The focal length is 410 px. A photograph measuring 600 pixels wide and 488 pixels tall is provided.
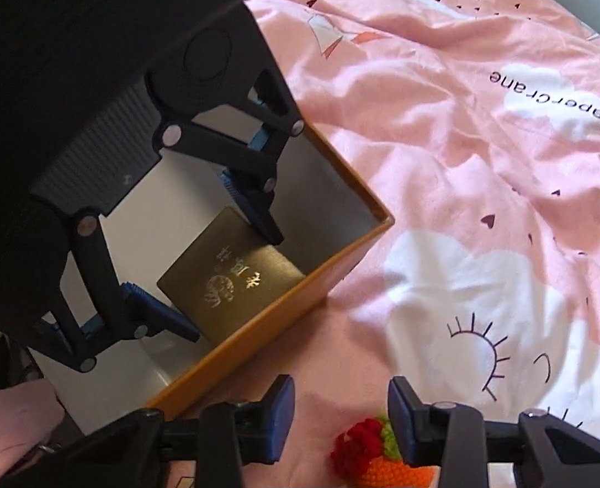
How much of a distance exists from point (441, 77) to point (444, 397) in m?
0.35

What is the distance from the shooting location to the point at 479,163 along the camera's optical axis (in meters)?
0.33

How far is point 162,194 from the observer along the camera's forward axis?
278 millimetres

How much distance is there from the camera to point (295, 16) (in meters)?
0.39

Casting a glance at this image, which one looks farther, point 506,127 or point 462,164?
point 506,127

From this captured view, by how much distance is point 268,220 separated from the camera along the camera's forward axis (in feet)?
0.66

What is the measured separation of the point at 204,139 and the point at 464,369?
0.20 metres

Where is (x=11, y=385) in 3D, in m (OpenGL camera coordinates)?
(-0.156, -0.068, -0.172)

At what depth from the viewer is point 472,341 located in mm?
242

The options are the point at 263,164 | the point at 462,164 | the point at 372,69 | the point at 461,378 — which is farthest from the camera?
the point at 372,69

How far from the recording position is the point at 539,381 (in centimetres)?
23.2

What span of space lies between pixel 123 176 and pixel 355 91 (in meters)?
0.28

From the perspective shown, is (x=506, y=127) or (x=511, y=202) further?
(x=506, y=127)

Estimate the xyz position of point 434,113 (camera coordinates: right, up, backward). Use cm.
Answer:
(12.5, 12.7, -36.8)

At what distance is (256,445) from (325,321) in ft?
0.52

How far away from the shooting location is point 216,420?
0.09 meters

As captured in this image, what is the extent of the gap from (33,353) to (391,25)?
53.1cm

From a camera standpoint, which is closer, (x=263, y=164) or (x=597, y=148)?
(x=263, y=164)

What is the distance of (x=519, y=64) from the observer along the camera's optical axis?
465 mm

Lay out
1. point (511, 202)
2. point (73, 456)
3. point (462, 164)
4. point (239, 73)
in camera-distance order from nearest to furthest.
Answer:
point (73, 456)
point (239, 73)
point (511, 202)
point (462, 164)

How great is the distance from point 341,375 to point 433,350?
59 millimetres

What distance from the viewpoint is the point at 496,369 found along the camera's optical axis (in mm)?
235

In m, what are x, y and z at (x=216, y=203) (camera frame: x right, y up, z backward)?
(-0.057, 0.028, -0.282)
